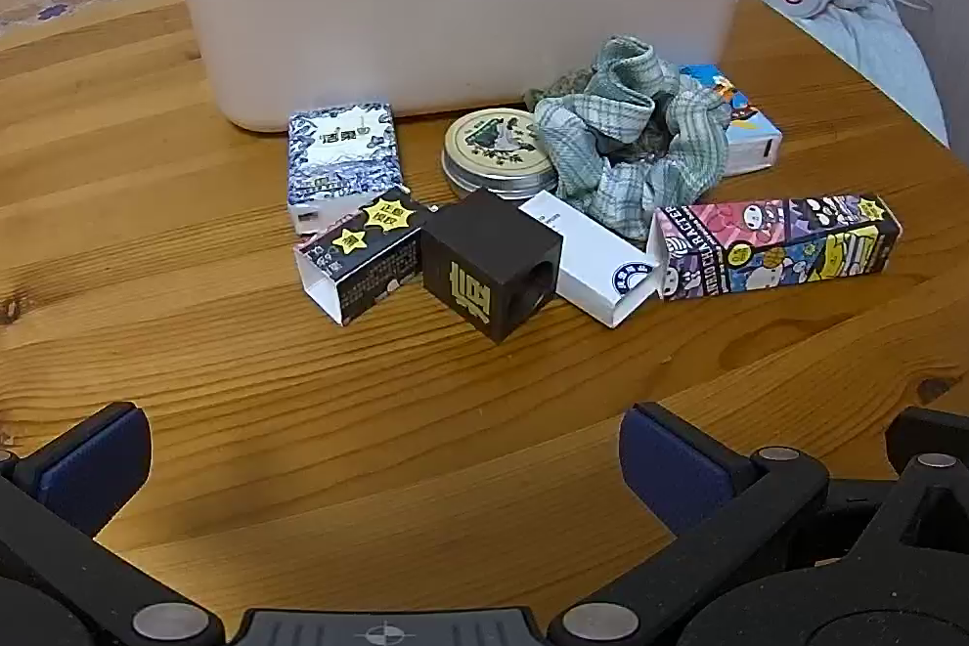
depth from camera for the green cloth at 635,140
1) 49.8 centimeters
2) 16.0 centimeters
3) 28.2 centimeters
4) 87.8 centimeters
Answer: 3) 28.2 centimeters
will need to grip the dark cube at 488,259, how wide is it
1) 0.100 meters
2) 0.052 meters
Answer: 2) 0.052 meters
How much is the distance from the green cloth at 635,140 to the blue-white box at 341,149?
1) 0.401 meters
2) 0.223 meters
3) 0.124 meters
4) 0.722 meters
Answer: 3) 0.124 meters
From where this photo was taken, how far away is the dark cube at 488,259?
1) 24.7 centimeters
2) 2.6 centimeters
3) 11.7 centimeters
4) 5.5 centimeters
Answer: 1) 24.7 centimeters
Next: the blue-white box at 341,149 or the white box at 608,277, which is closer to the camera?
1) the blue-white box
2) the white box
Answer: 2) the white box
